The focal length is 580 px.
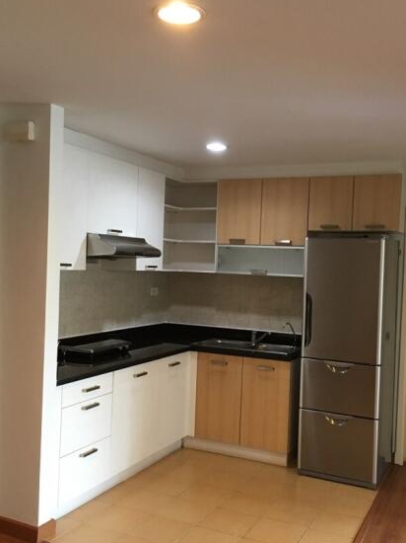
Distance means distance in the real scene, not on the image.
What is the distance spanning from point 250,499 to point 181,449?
1.06 m

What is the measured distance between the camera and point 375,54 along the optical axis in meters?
2.19

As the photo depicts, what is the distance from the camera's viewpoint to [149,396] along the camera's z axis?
4222 mm

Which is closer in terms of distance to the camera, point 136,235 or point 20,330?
point 20,330

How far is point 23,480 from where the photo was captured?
10.6 feet

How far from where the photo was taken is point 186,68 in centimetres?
245

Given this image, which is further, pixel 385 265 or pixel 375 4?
pixel 385 265

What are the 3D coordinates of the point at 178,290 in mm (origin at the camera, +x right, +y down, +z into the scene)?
(-226, 181, 5465)

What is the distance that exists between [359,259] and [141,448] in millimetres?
2050

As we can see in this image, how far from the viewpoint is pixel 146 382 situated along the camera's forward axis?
418 cm

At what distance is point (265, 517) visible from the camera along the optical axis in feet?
11.6

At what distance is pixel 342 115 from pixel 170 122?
99cm

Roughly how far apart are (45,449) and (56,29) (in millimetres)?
2176

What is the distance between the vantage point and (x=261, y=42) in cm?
214

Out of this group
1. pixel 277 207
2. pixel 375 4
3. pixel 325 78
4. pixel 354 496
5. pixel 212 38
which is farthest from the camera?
pixel 277 207

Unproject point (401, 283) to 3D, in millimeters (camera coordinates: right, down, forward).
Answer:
(1539, 96, 4451)

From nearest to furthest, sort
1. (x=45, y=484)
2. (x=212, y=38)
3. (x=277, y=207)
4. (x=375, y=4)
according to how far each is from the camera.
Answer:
(x=375, y=4)
(x=212, y=38)
(x=45, y=484)
(x=277, y=207)

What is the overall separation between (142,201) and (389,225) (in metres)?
1.86

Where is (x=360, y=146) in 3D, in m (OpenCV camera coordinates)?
(1.04, -0.82, 3.81)

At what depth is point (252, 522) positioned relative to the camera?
11.4 feet

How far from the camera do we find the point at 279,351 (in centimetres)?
465

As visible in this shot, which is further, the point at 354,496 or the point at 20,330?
the point at 354,496

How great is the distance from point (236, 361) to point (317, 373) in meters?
0.68
